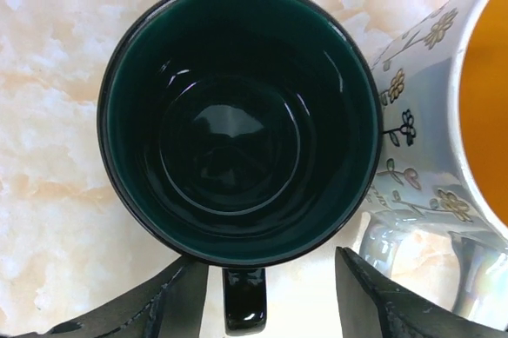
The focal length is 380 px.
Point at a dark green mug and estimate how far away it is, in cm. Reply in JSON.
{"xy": [239, 130], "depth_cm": 15.4}
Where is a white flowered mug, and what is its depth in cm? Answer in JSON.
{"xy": [504, 113], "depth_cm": 17.1}
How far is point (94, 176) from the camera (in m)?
0.190
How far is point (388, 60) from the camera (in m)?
0.129
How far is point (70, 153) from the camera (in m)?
0.187
